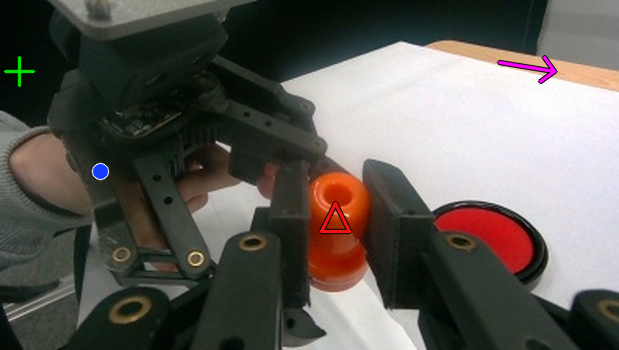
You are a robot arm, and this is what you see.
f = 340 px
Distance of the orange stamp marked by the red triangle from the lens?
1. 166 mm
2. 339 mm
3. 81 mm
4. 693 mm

3. 81 mm

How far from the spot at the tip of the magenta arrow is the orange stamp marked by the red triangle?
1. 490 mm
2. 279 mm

1. 490 mm

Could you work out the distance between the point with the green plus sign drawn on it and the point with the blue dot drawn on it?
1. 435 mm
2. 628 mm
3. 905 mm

2. 628 mm

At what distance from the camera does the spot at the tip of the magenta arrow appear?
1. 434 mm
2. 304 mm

1. 434 mm

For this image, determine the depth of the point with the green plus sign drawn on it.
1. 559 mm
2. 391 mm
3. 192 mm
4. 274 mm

1. 559 mm

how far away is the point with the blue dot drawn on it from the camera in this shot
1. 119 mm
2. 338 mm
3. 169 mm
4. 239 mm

1. 119 mm

